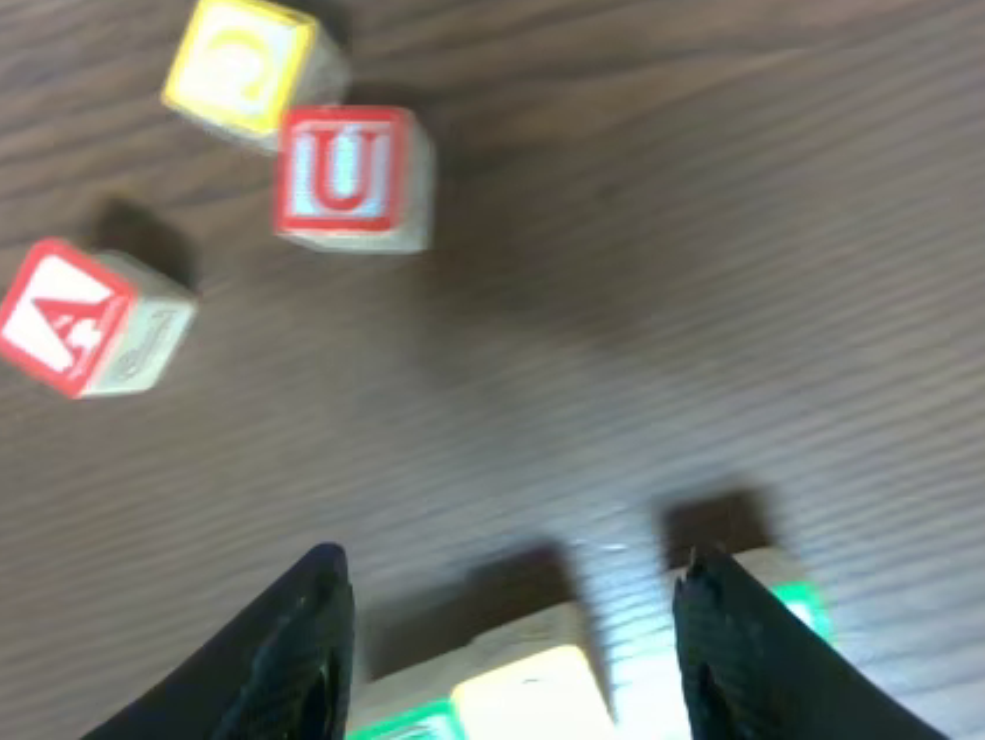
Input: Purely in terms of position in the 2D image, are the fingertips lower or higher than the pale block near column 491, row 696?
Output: higher
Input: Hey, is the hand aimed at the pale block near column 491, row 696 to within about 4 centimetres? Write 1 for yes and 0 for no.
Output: 0
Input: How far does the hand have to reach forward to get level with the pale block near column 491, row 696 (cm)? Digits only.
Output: 4.3
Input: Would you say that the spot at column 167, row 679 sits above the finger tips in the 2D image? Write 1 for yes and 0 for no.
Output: 0
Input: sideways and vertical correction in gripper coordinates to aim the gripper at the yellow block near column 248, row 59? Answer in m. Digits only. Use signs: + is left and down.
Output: 0.061, -0.049
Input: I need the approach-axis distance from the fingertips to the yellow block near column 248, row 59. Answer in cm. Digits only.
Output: 11.8
